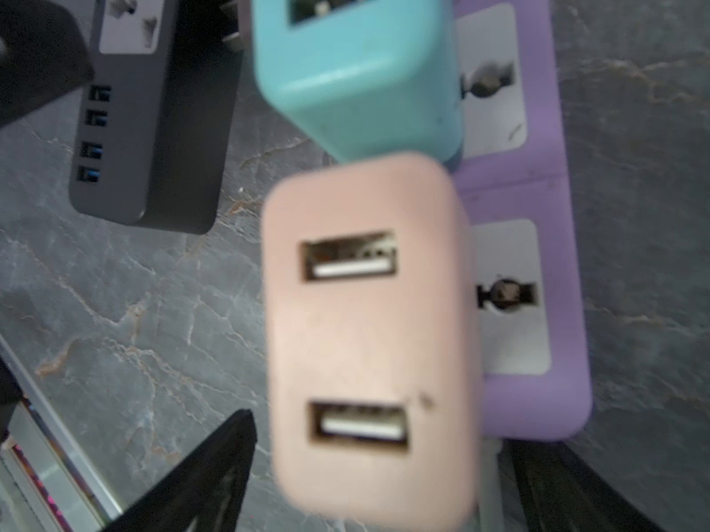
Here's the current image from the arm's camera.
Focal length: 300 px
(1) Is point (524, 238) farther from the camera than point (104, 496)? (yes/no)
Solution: no
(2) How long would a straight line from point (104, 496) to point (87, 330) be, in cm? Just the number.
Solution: 8.5
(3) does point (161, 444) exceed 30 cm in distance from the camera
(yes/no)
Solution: no
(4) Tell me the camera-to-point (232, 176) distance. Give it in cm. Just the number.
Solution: 14.3
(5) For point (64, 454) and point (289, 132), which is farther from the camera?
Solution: point (64, 454)
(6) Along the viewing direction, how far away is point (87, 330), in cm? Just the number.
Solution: 18.5
